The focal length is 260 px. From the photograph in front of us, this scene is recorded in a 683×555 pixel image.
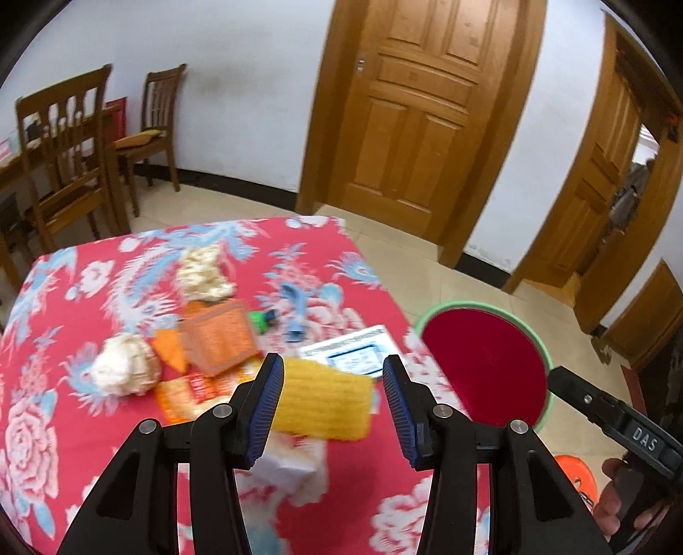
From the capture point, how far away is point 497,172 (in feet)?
3.27

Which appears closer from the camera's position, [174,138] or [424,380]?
[424,380]

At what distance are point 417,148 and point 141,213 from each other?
1.72m

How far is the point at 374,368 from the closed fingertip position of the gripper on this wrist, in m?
0.10

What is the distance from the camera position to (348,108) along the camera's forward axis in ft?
3.99

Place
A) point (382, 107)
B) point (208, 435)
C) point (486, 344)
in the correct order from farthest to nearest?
point (382, 107), point (486, 344), point (208, 435)

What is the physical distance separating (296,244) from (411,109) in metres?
1.27

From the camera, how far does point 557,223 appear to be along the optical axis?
100.5 cm

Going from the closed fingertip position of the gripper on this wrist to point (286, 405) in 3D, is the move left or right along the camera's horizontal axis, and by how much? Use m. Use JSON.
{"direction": "left", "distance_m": 0.035}

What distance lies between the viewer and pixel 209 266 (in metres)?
0.24

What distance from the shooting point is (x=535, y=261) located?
1.19 m

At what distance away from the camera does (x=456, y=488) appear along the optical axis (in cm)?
4.4

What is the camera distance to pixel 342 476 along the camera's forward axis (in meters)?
0.17

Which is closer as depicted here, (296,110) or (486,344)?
(486,344)

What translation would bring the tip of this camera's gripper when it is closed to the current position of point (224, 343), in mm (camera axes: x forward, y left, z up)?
(44, 79, -2)

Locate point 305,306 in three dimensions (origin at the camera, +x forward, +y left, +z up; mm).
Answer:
(271, 31, -14)

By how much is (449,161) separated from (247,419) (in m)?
1.54

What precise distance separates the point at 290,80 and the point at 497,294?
164.2cm

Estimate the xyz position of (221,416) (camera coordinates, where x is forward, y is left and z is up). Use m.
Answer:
(0.070, 0.036, -0.039)

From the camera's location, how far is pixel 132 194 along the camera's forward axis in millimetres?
1163

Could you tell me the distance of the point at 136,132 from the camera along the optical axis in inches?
50.36

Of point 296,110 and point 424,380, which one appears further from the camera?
point 296,110

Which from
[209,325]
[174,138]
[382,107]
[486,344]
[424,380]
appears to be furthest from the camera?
[174,138]

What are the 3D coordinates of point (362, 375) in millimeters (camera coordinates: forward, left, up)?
(202, -21, -66)

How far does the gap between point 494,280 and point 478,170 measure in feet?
2.14

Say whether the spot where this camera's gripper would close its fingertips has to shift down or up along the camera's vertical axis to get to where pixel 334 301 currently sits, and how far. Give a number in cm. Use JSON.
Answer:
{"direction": "up", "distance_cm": 2.5}

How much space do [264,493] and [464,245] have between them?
1436 millimetres
